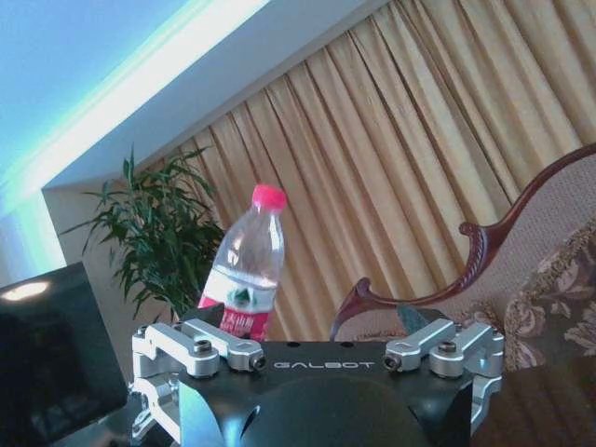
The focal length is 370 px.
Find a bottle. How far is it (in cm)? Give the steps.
Pixel: (243, 279)
Endpoints: (218, 251), (281, 269)
Size in pixels = √((281 - 218)² + (269 - 251)²) = 66 px
True size ≈ 6.0 cm
Depth = focal length × true size / size in pixels = 370 × 6.0 / 66 = 33.6 cm
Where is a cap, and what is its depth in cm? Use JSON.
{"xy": [267, 196], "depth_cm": 34.2}
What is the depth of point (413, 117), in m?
2.18
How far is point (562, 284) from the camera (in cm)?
126.0
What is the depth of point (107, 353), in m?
2.24
